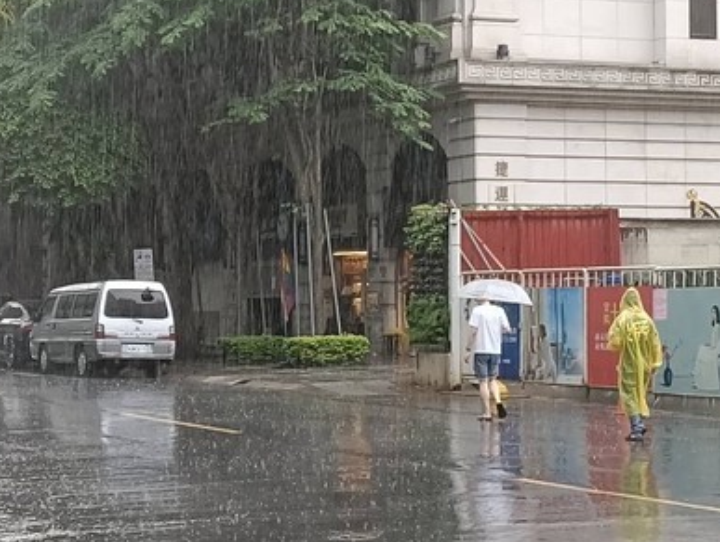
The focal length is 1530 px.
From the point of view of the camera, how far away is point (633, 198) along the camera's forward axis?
3506 centimetres

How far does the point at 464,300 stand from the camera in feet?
85.2

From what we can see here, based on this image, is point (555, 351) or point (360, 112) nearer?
point (555, 351)

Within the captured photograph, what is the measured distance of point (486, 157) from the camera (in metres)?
33.5

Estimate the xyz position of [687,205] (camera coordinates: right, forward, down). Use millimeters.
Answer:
(7505, 35524, -1497)

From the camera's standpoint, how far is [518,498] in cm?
1239

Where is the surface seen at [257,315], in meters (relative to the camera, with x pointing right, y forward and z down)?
(-2.85, 42.66, 1.24)

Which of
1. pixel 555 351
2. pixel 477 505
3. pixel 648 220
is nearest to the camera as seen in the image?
pixel 477 505

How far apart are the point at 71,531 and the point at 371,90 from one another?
73.0 ft

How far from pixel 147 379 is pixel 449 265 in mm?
7927

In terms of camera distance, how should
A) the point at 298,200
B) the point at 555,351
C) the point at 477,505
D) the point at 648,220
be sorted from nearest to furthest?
the point at 477,505 < the point at 555,351 < the point at 648,220 < the point at 298,200

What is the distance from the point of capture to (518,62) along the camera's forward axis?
33453 millimetres

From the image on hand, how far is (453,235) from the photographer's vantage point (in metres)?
25.9

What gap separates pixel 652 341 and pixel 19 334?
70.1ft

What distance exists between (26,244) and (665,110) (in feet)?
67.6

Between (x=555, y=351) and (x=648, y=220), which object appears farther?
(x=648, y=220)

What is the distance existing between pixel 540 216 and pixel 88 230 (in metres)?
16.4

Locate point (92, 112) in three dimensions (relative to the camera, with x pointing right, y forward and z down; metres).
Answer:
(-6.12, 34.78, -3.61)

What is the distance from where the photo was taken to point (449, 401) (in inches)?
948

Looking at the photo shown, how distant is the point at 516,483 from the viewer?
13.4 meters

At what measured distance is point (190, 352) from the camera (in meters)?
40.9

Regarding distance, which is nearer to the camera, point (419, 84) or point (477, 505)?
point (477, 505)

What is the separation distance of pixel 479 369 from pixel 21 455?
639 cm
